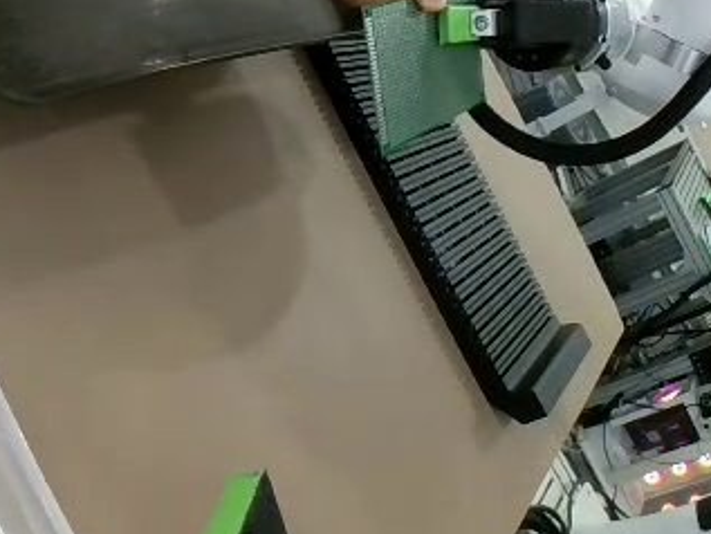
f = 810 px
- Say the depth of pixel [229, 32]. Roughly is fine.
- 556 millimeters
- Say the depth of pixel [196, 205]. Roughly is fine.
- 548 millimeters
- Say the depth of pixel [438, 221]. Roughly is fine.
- 762 millimeters
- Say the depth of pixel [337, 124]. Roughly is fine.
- 724 millimeters
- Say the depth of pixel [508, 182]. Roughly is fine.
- 958 millimeters
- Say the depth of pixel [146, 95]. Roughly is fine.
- 550 millimeters
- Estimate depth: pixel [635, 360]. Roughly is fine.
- 2794 millimeters
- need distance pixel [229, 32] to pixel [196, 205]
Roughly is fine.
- 124 millimeters
